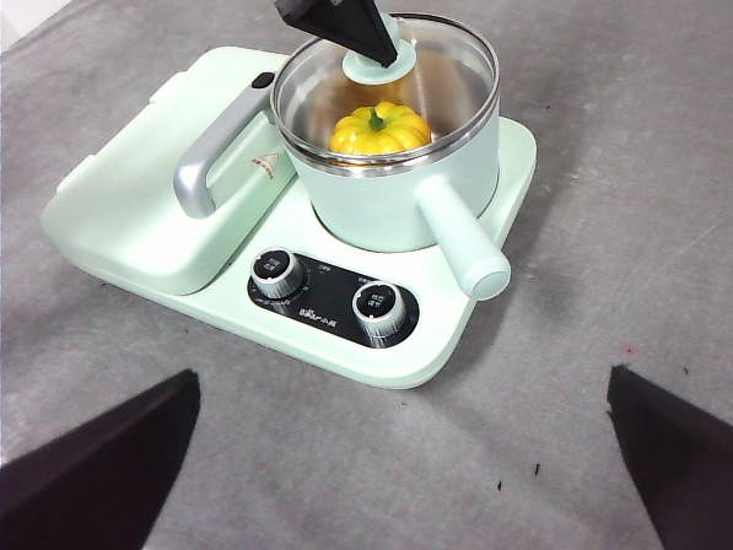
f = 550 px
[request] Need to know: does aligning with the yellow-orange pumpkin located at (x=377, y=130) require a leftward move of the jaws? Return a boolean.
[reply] True
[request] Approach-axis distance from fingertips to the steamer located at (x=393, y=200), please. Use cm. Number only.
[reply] 24.2
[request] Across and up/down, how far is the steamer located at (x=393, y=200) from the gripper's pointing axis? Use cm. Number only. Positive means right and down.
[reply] (-0.6, 2.6)
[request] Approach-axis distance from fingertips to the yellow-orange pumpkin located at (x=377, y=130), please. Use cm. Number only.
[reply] 31.2
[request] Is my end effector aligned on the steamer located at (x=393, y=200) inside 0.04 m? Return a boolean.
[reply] True
